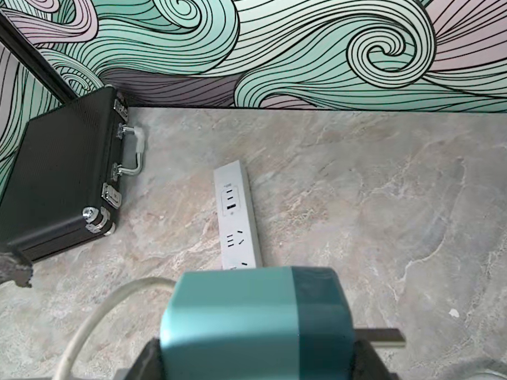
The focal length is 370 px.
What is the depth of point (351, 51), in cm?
52.8
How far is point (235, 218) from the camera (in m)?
0.49
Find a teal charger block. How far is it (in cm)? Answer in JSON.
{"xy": [255, 329], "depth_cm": 8.4}
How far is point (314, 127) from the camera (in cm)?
58.2
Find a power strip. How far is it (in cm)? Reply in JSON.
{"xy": [240, 251], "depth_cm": 46.4}
